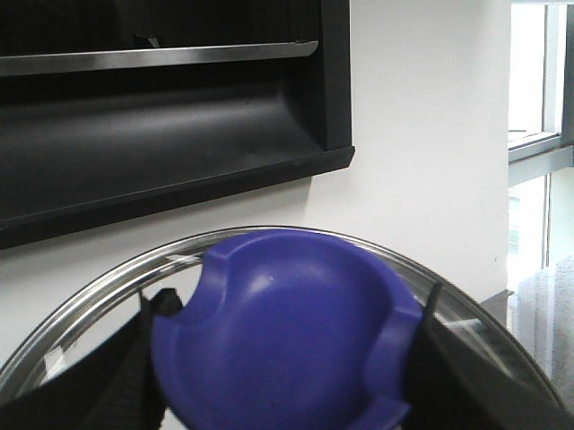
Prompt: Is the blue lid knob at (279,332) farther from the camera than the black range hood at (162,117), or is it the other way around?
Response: The black range hood

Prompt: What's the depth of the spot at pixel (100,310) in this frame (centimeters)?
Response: 9.5 centimeters

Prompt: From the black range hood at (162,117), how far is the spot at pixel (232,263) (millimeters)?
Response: 312 millimeters

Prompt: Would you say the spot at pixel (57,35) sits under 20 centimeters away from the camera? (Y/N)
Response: N

